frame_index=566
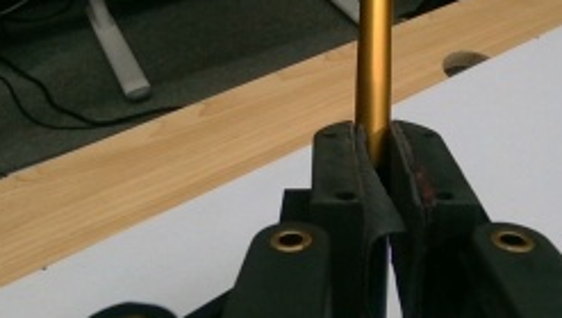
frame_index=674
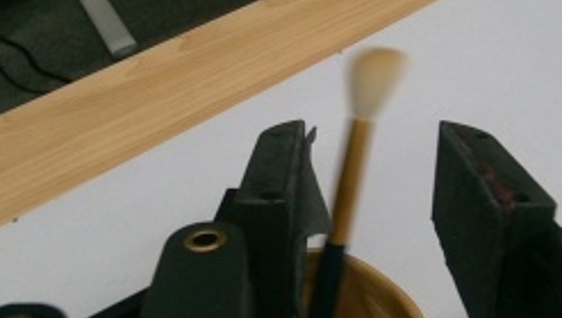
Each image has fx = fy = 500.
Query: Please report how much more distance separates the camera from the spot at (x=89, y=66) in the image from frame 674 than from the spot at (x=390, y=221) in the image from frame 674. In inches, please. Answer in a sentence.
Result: How much farther the spot at (x=89, y=66) in the image from frame 674 is than the spot at (x=390, y=221) in the image from frame 674 from the camera: 43.8 in.
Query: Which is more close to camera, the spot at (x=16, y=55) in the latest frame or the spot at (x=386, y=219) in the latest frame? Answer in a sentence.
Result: Of the two, the spot at (x=16, y=55) in the latest frame and the spot at (x=386, y=219) in the latest frame, the one nearest the camera is the spot at (x=386, y=219) in the latest frame.
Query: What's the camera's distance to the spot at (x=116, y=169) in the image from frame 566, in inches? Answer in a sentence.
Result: The estimated depth of the spot at (x=116, y=169) in the image from frame 566 from the camera is 14.1 in.
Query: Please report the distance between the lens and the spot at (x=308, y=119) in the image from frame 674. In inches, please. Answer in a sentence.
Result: By my estimate, the spot at (x=308, y=119) in the image from frame 674 is 11.0 in from the camera.
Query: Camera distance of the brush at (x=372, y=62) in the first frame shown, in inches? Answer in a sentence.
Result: The camera is separated from the brush at (x=372, y=62) in the first frame shown by 4.5 in.
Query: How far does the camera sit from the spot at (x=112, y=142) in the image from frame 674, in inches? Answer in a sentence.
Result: The spot at (x=112, y=142) in the image from frame 674 lies at roughly 12.2 in from the camera.
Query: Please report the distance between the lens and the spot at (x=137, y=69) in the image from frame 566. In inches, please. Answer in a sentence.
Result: The spot at (x=137, y=69) in the image from frame 566 lies at roughly 56.5 in from the camera.
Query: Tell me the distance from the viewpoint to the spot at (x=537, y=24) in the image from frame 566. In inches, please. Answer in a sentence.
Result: The spot at (x=537, y=24) in the image from frame 566 lies at roughly 17.6 in from the camera.
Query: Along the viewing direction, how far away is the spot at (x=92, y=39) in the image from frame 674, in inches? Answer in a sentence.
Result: The distance from the camera to the spot at (x=92, y=39) in the image from frame 674 is 55.8 in.
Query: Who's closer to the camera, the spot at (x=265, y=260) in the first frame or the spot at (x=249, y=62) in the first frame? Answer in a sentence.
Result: Comparing how far the spot at (x=265, y=260) in the first frame and the spot at (x=249, y=62) in the first frame are from the camera, the nearer is the spot at (x=265, y=260) in the first frame.
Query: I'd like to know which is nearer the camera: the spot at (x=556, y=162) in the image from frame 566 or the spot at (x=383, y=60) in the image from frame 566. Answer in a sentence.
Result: Between the spot at (x=556, y=162) in the image from frame 566 and the spot at (x=383, y=60) in the image from frame 566, the one that comes first in depth is the spot at (x=383, y=60) in the image from frame 566.
